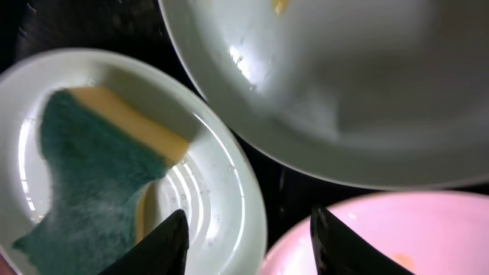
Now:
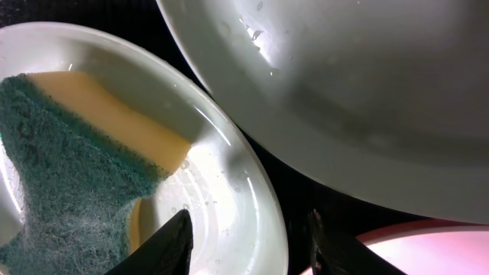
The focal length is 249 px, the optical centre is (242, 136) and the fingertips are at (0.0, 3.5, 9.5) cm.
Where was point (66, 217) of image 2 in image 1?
[88, 202]
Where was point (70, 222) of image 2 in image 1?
[91, 207]
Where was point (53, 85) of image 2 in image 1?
[86, 96]
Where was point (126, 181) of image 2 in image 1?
[142, 168]
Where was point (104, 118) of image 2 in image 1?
[124, 122]
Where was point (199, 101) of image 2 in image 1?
[197, 109]
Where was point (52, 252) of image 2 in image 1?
[73, 235]
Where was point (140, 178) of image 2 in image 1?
[153, 165]
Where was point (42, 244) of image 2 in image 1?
[66, 228]
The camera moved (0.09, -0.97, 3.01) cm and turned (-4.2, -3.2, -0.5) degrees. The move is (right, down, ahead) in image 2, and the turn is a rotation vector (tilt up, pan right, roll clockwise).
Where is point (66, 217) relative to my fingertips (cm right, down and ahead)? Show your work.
Match in image 1: (88, 202)
Lens distortion: small
Corrected for the turn = (88, 202) rotated by (4.2, 3.2, 0.5) degrees = (108, 180)
Disparity in x = 108 - 66 = 42 px
Pixels from centre = 108 - 242 = -134 px
Depth = (focal length × move right - pixels from centre × move ahead) / disparity = (249 × 0.09 - (-134) × 3.01) / 42 = (22.41 - (-403.34)) / 42 = 425.75 / 42 = 10.1 cm
Right of the camera = (x - centre x) × depth / focal length = (66 - 242) × 10.1 / 249 = -7.1 cm
Down from the camera = (y - centre y) × depth / focal length = (217 - 136) × 10.1 / 249 = 3.3 cm
From the fingertips = (right, down, depth) - fingertips = (-7.1, 3.3, 10.1) - (0.0, 3.5, 9.5) = (-7.1, -0.2, 0.6) cm
Would the fingertips close on that exact spot? no
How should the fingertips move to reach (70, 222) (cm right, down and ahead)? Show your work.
Match in image 1: (91, 207)
Lens distortion: small
Corrected for the turn = (91, 207) rotated by (4.2, 3.2, 0.5) degrees = (111, 185)
Disparity in x = 111 - 70 = 41 px
Pixels from centre = 111 - 242 = -131 px
Depth = (focal length × move right - pixels from centre × move ahead) / disparity = (249 × 0.09 - (-131) × 3.01) / 41 = (22.41 - (-394.31)) / 41 = 416.72 / 41 = 10.2 cm
Right of the camera = (x - centre x) × depth / focal length = (70 - 242) × 10.2 / 249 = -7.0 cm
Down from the camera = (y - centre y) × depth / focal length = (222 - 136) × 10.2 / 249 = 3.5 cm
From the fingertips = (right, down, depth) - fingertips = (-7.0, 3.5, 10.2) - (0.0, 3.5, 9.5) = (-7.0, 0.0, 0.7) cm
Would the fingertips close on that exact spot? no
